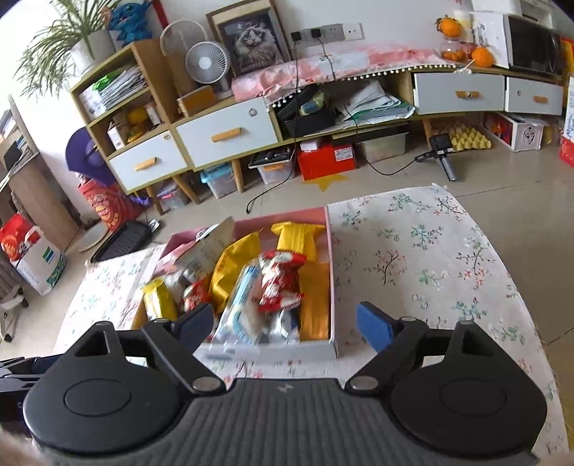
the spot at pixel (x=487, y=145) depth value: 89.3 cm.
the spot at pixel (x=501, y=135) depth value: 90.0 cm.
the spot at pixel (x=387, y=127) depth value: 89.9 cm.
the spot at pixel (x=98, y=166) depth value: 100.9 cm.
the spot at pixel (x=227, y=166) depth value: 108.0 cm.
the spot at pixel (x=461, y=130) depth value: 98.5 cm.
